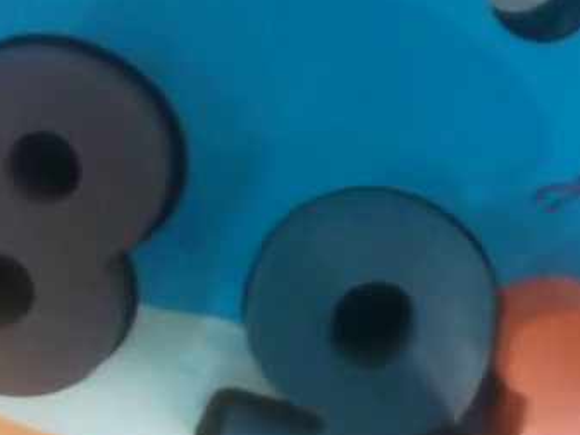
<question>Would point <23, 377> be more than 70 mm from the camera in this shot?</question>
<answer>Yep</answer>
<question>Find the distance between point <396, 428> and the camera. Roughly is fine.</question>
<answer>121 mm</answer>
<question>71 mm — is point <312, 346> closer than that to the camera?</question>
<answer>Nope</answer>
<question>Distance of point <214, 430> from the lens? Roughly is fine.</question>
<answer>127 mm</answer>
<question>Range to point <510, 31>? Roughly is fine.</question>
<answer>118 mm</answer>
